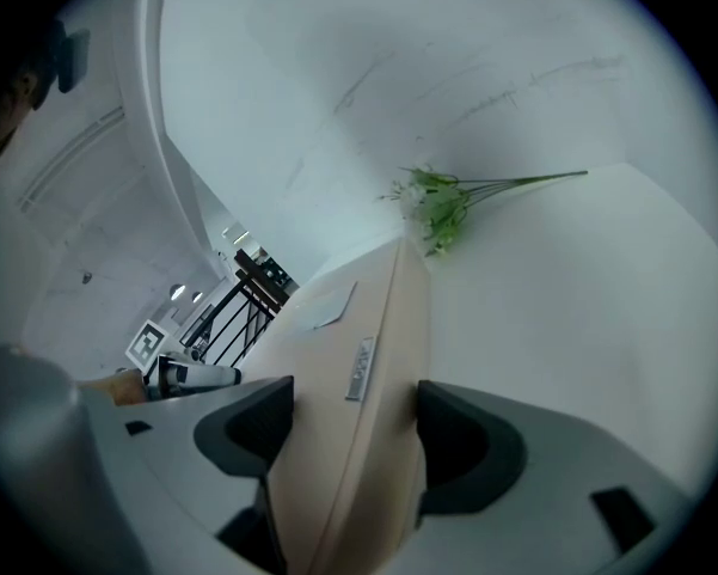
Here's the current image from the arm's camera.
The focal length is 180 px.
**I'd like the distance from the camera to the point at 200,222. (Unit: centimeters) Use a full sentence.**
The distance from the camera to the point at 200,222 is 211.4 centimeters.

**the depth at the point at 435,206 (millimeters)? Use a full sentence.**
The distance between the lens and the point at 435,206 is 205 millimeters.

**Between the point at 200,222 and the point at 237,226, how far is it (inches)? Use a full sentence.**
From the point at 237,226 to the point at 200,222 it is 92.1 inches.

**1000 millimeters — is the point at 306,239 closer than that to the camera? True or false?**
true

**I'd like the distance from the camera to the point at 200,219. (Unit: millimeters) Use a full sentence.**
Along the camera's viewing axis, the point at 200,219 is 2037 millimeters out.

